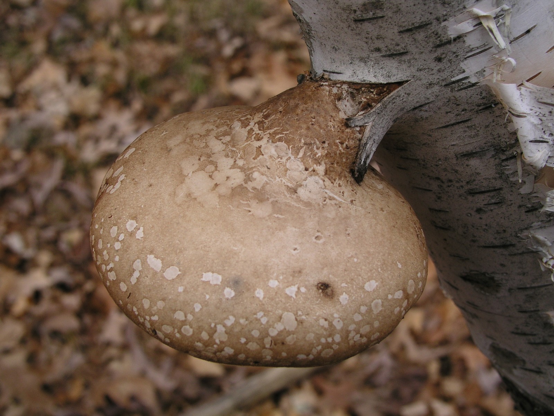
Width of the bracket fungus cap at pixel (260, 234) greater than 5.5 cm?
Yes
